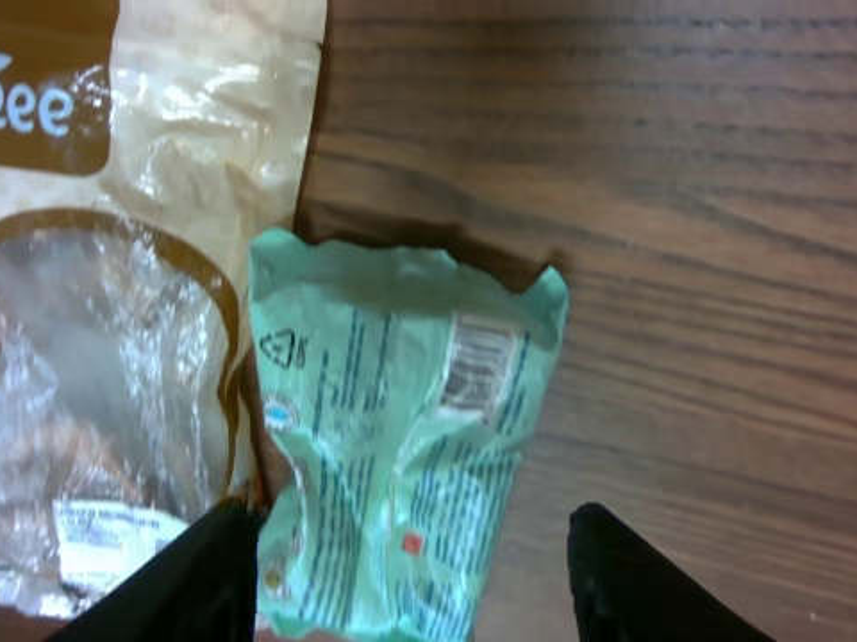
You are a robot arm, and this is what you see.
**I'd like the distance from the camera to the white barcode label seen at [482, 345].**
around 5.4 inches

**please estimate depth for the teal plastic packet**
around 5.5 inches

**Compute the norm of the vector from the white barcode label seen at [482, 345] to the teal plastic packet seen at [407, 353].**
around 0.7 inches

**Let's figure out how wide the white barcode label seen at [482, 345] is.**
around 0.6 inches

